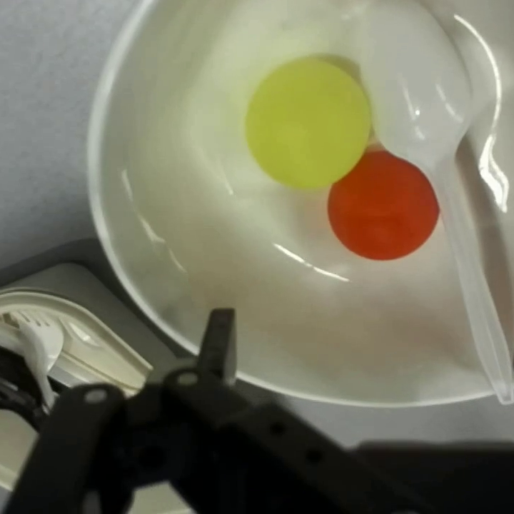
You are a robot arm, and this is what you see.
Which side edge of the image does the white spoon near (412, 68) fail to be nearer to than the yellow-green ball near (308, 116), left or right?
left
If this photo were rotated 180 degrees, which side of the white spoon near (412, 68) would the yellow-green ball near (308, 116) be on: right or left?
right
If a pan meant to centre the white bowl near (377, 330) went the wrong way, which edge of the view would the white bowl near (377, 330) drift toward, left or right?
right
